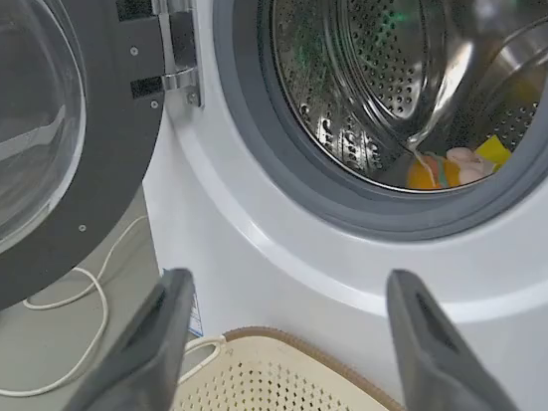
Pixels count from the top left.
Input: For this image, determine the depth of the surface at (47, 336). Reply in plain English.
Output: It's about 0.816 m away.
Input: How far is the surface at (362, 22) away from the surface at (265, 196)? Reply in plain English.
Output: It's about 0.412 m.
Input: In this picture, how far from the camera is the surface at (362, 22)? Reply in plain English.
Output: Around 0.819 m.
